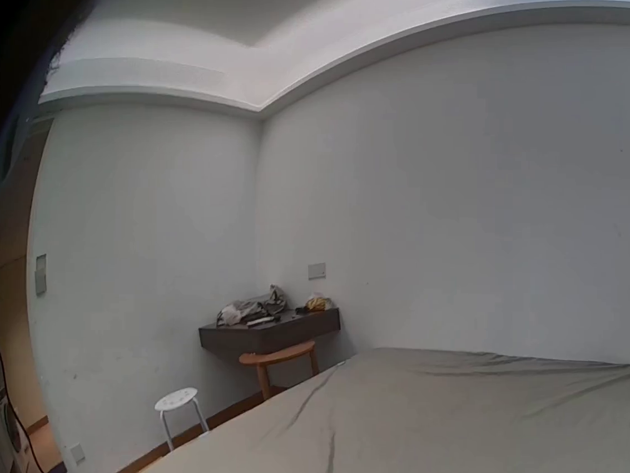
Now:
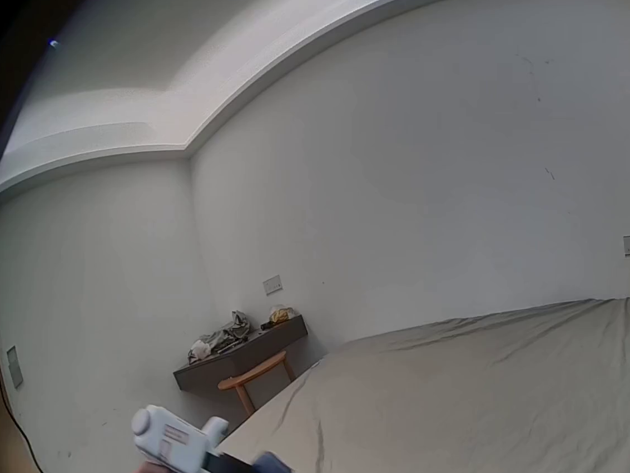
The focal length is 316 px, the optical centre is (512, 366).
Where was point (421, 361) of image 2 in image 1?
[449, 393]
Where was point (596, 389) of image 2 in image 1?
out of view
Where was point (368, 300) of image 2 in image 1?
[408, 313]
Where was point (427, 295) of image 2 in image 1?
[468, 322]
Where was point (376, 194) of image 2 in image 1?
[439, 209]
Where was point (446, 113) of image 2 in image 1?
[525, 144]
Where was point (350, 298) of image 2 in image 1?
[390, 305]
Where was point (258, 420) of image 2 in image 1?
[272, 411]
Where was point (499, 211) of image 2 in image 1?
[558, 257]
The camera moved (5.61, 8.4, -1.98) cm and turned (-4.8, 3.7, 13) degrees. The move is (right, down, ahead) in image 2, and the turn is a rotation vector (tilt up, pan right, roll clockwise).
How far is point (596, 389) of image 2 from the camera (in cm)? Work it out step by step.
In image 1: out of view, so can't triangulate
Depth ≈ 76.8 cm
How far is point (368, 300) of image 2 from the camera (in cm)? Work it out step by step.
In image 1: (408, 313)
Lens distortion: too large to triangulate
Depth ≈ 164.4 cm
